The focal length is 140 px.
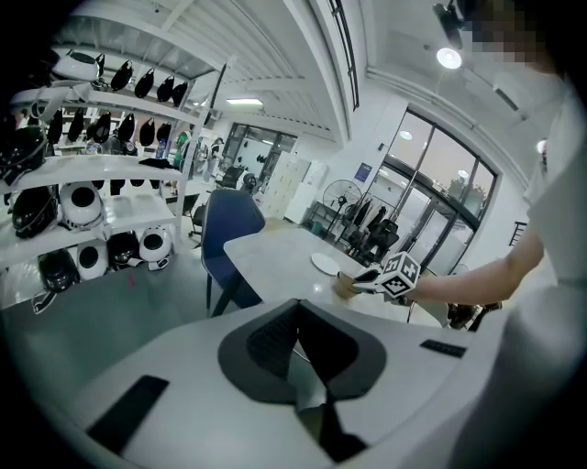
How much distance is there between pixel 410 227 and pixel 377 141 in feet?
7.950

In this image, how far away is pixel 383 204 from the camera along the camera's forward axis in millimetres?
3201

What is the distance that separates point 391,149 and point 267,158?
3777 mm

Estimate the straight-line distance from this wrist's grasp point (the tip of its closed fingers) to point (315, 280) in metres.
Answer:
0.415

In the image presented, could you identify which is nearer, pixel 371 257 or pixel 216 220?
pixel 216 220

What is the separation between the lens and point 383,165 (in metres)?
3.058

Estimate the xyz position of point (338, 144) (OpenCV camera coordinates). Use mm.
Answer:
(1130, -2361, 3194)

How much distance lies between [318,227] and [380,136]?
292.9 centimetres

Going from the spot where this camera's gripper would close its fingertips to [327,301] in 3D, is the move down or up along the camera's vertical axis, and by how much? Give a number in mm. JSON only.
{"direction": "down", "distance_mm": 171}

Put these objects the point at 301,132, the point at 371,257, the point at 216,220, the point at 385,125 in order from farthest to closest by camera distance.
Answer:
1. the point at 301,132
2. the point at 385,125
3. the point at 371,257
4. the point at 216,220

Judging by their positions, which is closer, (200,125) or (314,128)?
(200,125)

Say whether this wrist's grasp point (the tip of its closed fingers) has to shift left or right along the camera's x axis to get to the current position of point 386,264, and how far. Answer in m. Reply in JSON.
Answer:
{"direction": "right", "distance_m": 0.233}

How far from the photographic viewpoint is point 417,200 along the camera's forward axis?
9.528 feet

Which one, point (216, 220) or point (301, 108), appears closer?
point (216, 220)

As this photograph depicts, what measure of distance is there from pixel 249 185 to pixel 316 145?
111.81 inches

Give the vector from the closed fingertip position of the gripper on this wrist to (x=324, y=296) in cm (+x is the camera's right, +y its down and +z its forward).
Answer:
(8.8, 15.9, 33.1)

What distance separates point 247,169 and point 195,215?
11.989 ft

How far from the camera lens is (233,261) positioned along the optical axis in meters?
0.406

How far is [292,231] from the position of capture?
2.762 ft

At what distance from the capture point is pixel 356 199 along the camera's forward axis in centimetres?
327.2

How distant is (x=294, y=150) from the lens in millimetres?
3671

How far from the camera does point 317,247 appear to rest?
78.1 cm

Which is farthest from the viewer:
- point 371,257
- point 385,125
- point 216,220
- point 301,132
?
point 301,132

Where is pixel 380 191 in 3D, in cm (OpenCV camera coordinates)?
(219.4, -109.4, 321.3)

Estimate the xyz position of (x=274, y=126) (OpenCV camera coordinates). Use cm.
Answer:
(-68.3, -346.7, 380.8)

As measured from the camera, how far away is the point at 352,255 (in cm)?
307.1

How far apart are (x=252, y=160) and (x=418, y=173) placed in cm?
521.8
